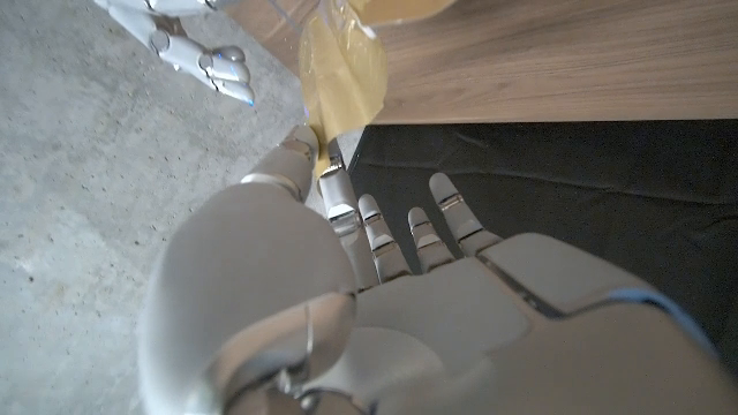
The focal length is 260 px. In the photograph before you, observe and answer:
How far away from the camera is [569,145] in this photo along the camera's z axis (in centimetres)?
41.4

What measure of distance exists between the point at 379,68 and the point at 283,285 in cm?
9.6

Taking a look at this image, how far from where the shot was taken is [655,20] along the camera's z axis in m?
0.22

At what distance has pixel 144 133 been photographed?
630 mm

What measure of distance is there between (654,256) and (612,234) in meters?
0.04

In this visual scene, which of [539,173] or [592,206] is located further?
[539,173]

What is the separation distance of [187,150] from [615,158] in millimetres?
886

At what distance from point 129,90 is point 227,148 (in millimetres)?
228

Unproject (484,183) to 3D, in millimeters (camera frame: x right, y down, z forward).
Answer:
(249, -57, 525)

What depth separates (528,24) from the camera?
0.27m

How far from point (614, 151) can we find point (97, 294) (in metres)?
1.10

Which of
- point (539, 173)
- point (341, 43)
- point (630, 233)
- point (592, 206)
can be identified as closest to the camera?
point (341, 43)

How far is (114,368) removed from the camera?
688 mm

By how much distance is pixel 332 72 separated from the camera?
0.12 m

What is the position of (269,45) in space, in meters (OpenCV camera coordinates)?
(-0.215, -0.354, 0.587)

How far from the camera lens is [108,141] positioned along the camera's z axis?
60.2 centimetres

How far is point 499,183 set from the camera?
502 mm

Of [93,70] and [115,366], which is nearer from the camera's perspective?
[93,70]

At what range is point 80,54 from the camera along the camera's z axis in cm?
55.9

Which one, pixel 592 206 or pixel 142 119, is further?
pixel 142 119

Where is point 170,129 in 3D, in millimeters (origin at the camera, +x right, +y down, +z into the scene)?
(-492, -198, 653)

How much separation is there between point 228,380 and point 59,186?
2.789 ft

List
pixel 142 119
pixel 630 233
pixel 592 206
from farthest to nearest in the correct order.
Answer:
pixel 142 119
pixel 592 206
pixel 630 233
